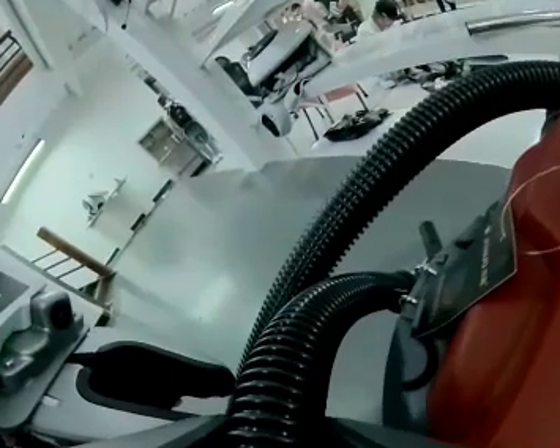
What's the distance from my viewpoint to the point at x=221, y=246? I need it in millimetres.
1276 millimetres.
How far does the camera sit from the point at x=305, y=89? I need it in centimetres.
97.2 centimetres.
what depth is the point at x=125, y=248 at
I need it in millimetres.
3683 millimetres.
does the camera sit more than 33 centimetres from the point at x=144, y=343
No.
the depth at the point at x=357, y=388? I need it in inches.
15.8 inches.
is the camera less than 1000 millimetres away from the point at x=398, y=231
Yes.
